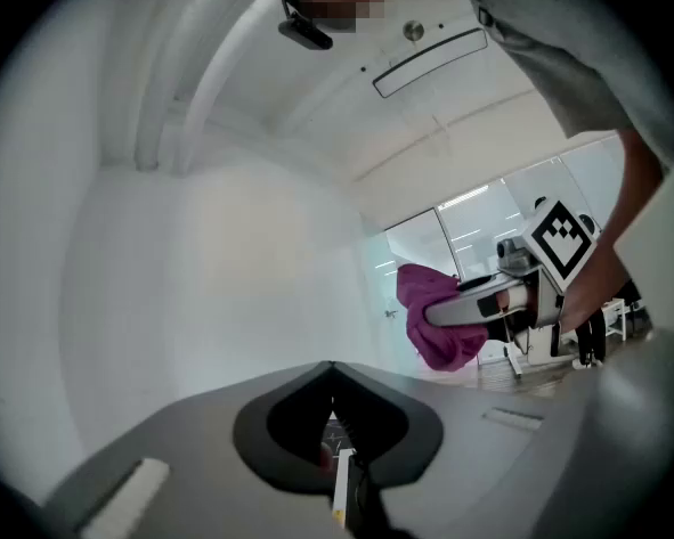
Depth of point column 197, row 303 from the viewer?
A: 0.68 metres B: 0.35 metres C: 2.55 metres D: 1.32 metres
A
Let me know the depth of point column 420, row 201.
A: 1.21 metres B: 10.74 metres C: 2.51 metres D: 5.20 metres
C
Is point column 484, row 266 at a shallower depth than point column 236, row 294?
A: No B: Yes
A
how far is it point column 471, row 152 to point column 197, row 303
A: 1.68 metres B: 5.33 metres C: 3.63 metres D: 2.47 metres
C
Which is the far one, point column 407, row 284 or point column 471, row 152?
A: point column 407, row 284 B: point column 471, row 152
B
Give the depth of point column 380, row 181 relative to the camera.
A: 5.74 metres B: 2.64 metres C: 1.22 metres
B
